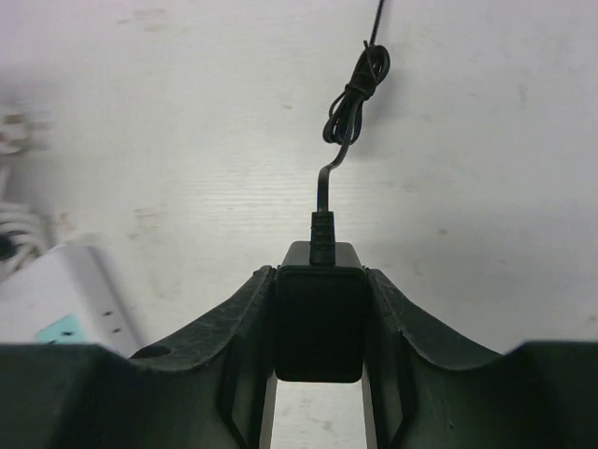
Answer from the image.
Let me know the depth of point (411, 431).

~6.7 cm

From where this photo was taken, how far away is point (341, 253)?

~14.0 cm

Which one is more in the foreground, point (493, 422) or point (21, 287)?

Point (493, 422)

